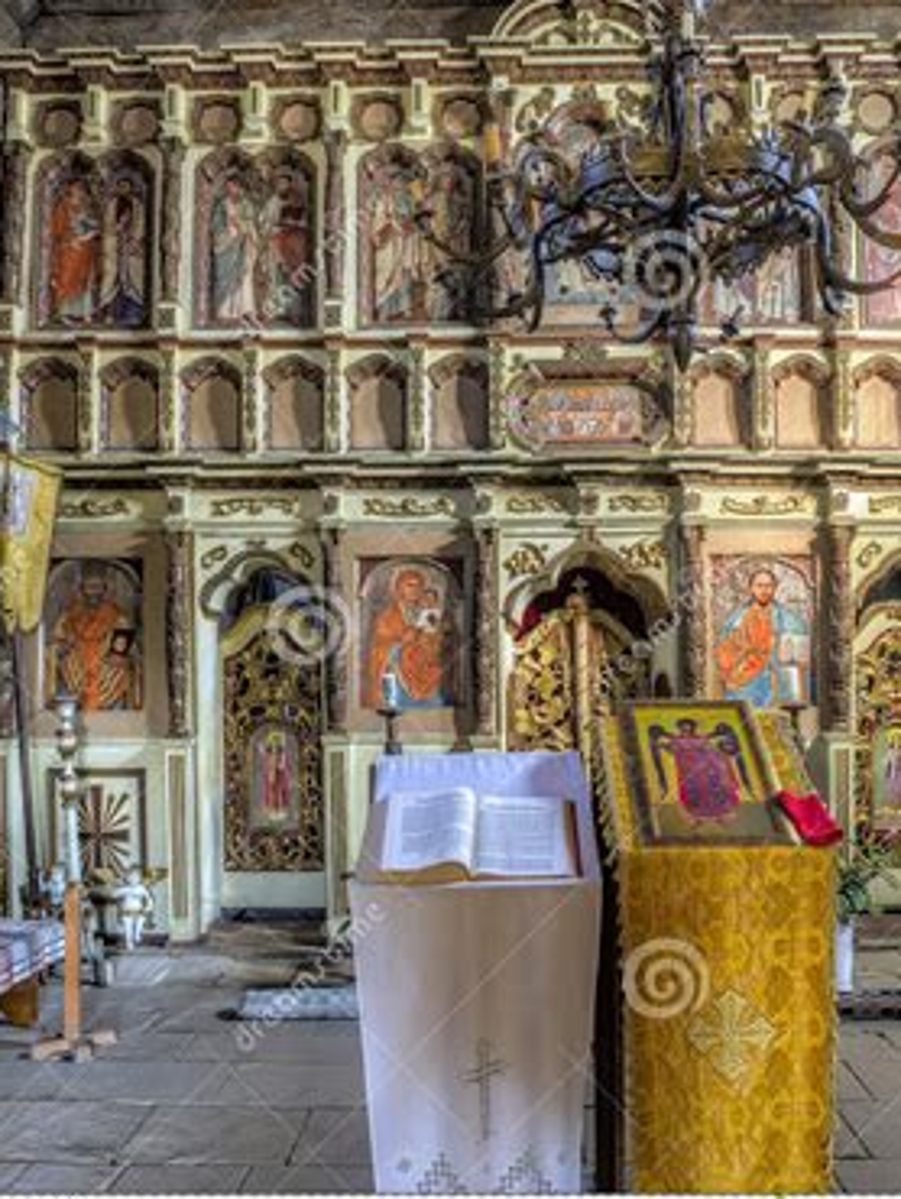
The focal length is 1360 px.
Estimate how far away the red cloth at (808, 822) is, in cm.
320.4
